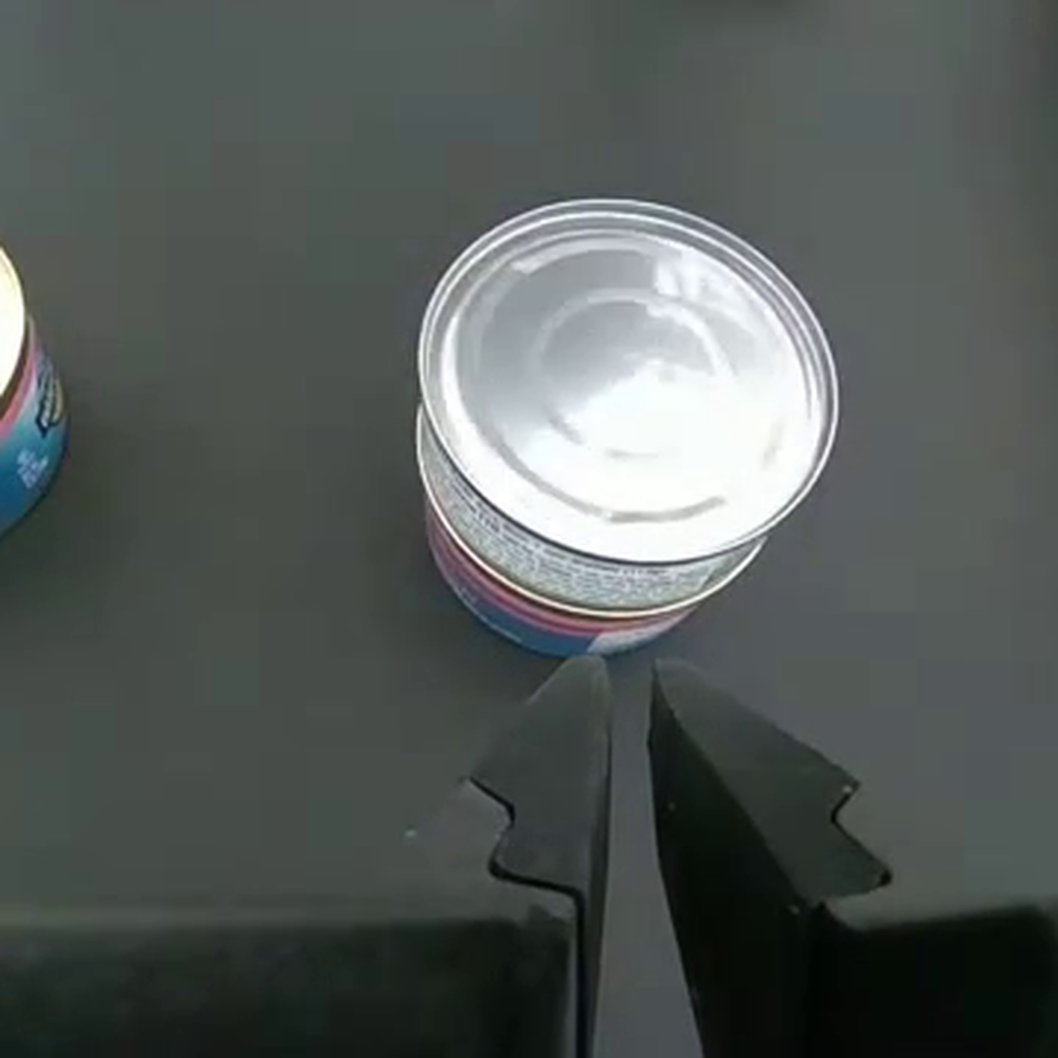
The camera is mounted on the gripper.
the can lid near x=630, y=365 real width: 8 centimeters.
the can lid near x=630, y=365 observed depth: 19 centimeters.
